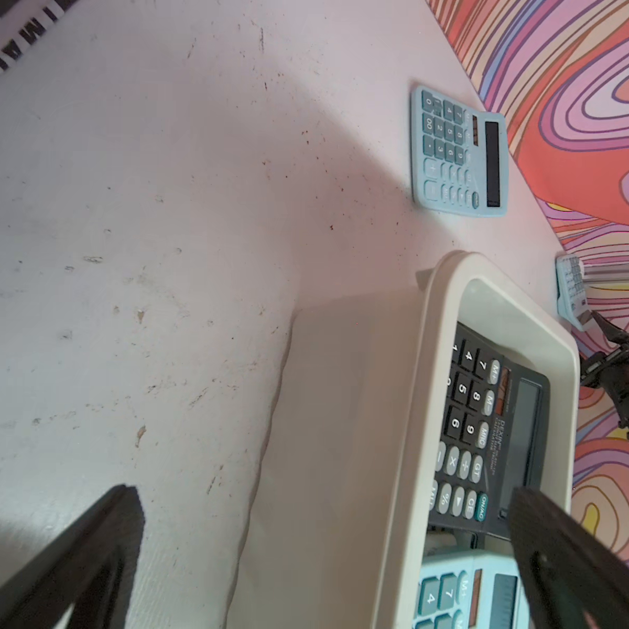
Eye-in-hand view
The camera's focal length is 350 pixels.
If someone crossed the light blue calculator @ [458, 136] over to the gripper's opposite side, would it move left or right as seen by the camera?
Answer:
Left.
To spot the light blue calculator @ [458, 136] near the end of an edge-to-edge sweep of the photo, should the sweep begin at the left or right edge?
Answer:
Left.
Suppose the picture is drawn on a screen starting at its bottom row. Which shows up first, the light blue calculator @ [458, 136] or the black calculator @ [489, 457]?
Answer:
The black calculator.
